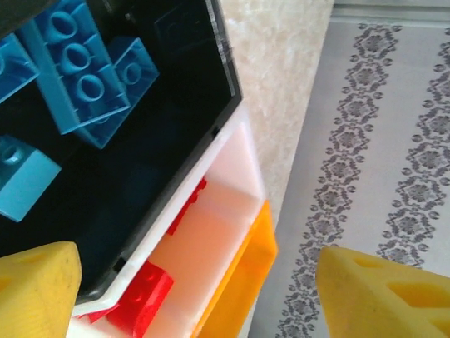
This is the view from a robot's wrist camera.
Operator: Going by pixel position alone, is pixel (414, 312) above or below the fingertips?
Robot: Below
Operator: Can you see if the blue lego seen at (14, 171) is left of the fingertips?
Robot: Yes
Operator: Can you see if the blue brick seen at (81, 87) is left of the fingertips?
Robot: Yes
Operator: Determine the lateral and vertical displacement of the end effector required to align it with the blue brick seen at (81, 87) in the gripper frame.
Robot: Left by 5.7 centimetres, up by 2.6 centimetres
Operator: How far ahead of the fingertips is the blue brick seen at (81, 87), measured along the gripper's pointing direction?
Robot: 8.4 centimetres
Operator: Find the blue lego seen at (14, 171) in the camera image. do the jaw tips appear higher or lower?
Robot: Lower
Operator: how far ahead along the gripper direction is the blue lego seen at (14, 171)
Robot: 5.8 centimetres
